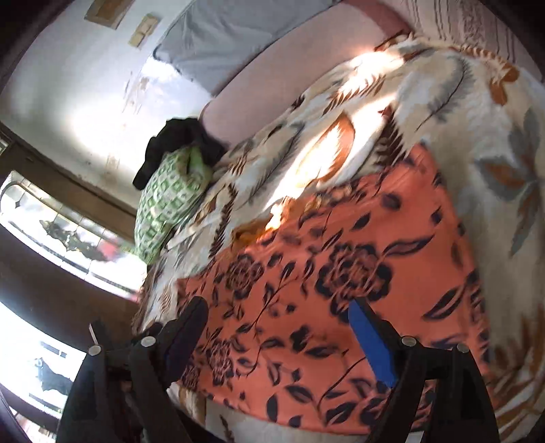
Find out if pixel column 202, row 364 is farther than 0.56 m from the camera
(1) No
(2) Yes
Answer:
(1)
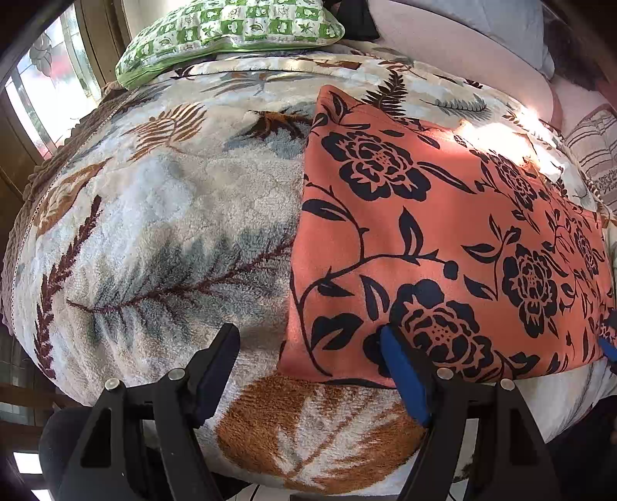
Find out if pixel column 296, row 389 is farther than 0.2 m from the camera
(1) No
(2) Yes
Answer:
(1)
